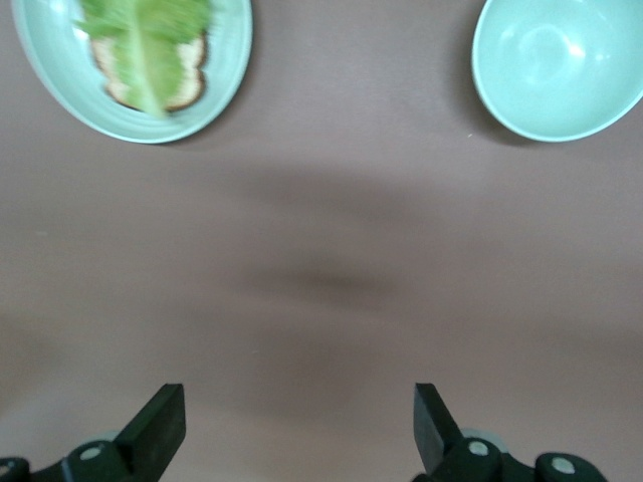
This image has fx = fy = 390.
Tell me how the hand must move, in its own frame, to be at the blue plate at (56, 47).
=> Left: 9.0 in, up: 8.8 in, forward: 7.9 in
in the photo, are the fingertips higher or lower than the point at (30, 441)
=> Higher
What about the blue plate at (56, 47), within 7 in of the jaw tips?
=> No
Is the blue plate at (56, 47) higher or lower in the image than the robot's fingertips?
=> Higher
